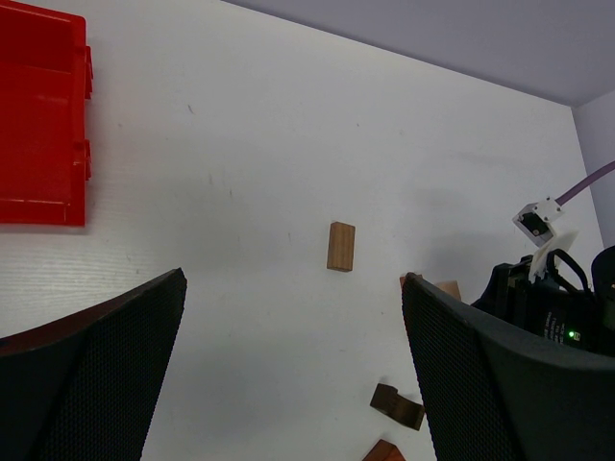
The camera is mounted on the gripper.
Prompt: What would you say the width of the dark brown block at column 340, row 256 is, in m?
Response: About 0.032 metres

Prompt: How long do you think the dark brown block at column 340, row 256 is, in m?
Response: About 0.060 metres

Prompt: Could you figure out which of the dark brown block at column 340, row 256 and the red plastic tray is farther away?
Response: The dark brown block

